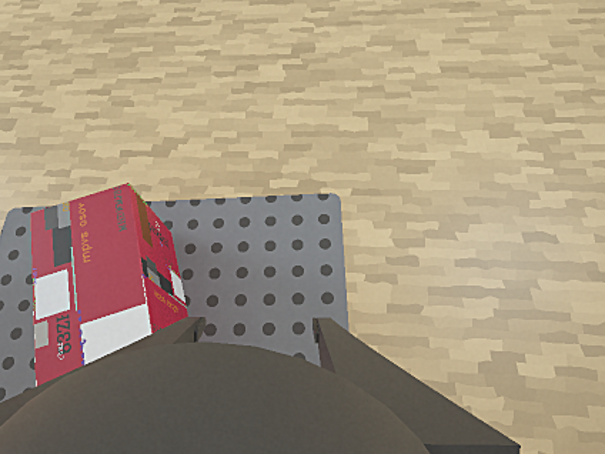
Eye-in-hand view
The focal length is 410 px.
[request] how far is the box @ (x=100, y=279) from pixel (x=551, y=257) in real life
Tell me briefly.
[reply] The vector from pixel (x=551, y=257) to the box @ (x=100, y=279) has a length of 34.8 cm.
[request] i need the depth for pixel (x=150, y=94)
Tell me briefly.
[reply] Seen from the camera, pixel (x=150, y=94) lies at a depth of 45.5 cm.
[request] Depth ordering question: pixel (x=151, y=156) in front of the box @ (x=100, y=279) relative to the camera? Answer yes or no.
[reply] no
